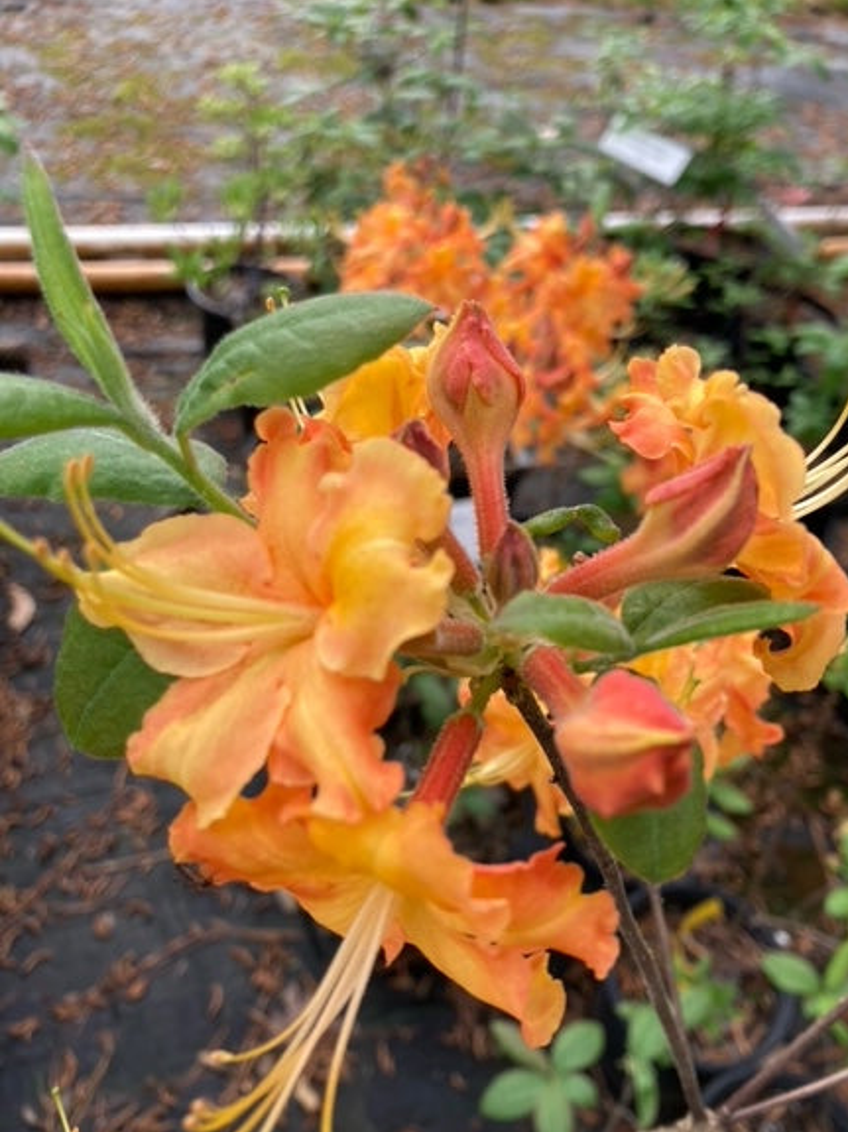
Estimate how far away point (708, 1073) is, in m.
0.585
